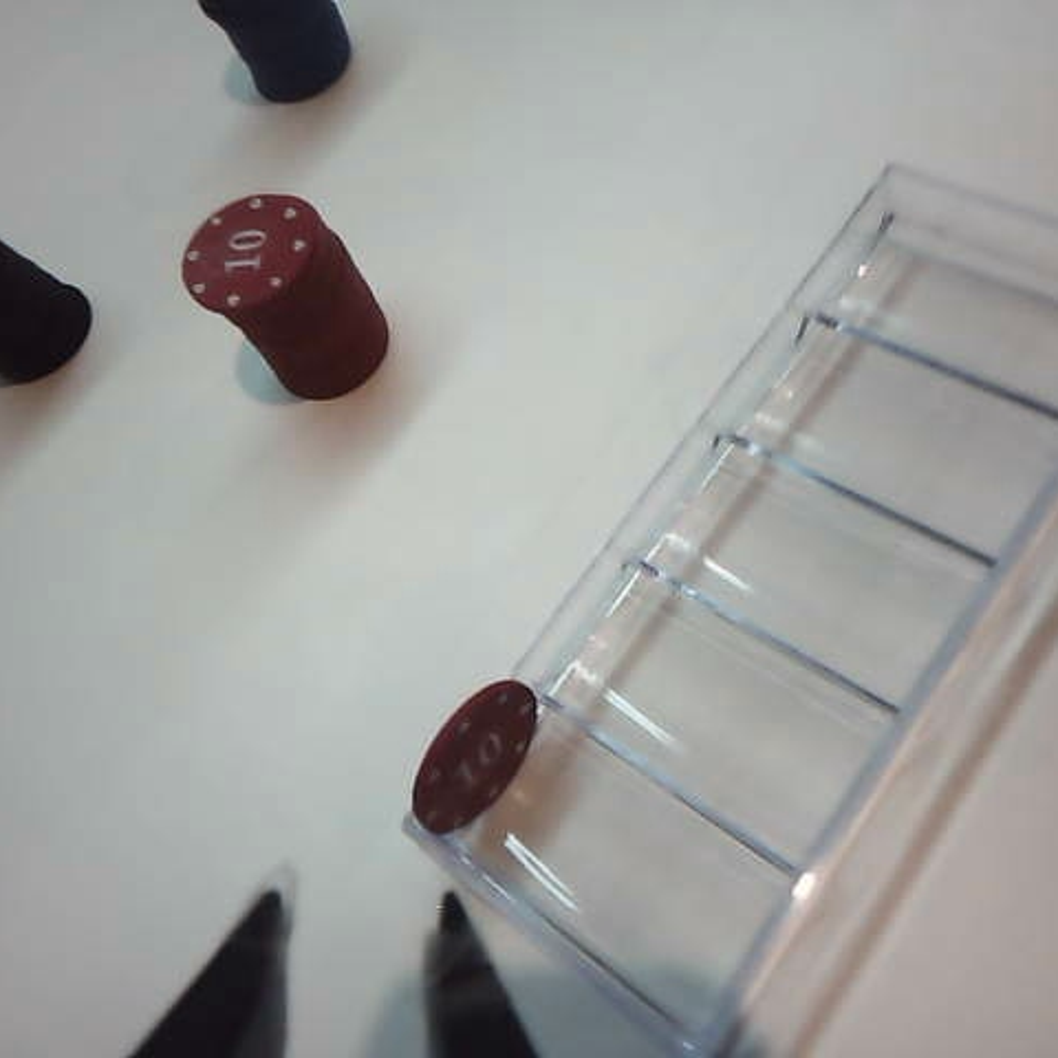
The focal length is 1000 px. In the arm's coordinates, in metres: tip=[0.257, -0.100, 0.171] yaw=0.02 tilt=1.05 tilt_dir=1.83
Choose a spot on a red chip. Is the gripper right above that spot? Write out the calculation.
Red chip: at (477, 750)
Going straight down, the gripper lands at: (653, 1016)
Error right in the image ≈ -0.029 m
Error up in the image ≈ 0.051 m
Image right, in the arm's axes = (cos(yaw), sin(yaw)) = (cos(0.02), sin(0.02)) = (1.000, 0.020)
Image up, in the arm's axes = (-sin(yaw), cos(yaw)) = (-0.020, 1.000)
Move = error right × image right + error up × image up = -0.029 × (1.000, 0.020) + 0.051 × (-0.020, 1.000) = (-0.030, 0.050) m
Target = tip + move = (0.257, -0.100) + (-0.030, 0.050) = (0.227, -0.050) m
Length of the move = √((-0.030)² + 0.050²) = 0.058 m
Lined up (within 0.02 m)? 0.058 ≥ 0.02, so no
